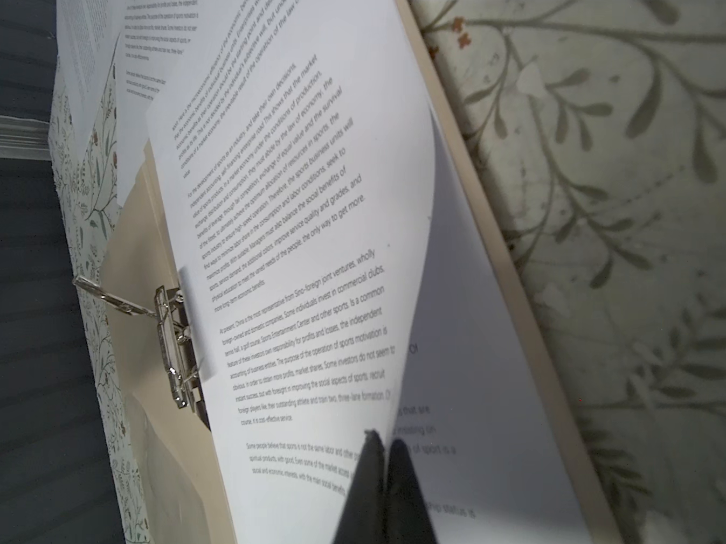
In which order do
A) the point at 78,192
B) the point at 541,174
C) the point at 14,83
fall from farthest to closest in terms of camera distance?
the point at 14,83 → the point at 78,192 → the point at 541,174

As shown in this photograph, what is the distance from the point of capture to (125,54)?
30.2cm

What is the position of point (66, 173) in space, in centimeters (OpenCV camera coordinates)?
(-42.3, -13.4, 54.6)

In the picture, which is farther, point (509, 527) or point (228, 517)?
point (228, 517)

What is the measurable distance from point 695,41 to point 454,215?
6.1 centimetres

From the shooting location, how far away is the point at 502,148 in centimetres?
9.4

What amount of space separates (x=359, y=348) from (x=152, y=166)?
23.0cm

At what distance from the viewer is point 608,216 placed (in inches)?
3.10

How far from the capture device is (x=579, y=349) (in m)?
0.087

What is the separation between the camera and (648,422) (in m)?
0.079

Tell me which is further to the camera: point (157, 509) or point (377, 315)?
point (157, 509)

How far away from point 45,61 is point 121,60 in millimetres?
382

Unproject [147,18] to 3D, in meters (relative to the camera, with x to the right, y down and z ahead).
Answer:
(-0.152, -0.169, 0.261)

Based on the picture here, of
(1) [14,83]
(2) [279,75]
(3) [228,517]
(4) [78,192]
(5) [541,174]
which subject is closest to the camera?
(5) [541,174]

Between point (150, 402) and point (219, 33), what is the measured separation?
319 millimetres

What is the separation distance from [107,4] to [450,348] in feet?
1.328

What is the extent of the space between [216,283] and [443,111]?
16.4 centimetres

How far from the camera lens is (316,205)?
5.68 inches

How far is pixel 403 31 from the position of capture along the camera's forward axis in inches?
4.27

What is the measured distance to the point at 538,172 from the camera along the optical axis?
0.088m

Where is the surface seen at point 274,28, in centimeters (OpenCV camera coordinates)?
(-3.7, -9.6, 15.2)

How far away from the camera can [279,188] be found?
161mm

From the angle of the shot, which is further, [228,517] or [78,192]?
[78,192]
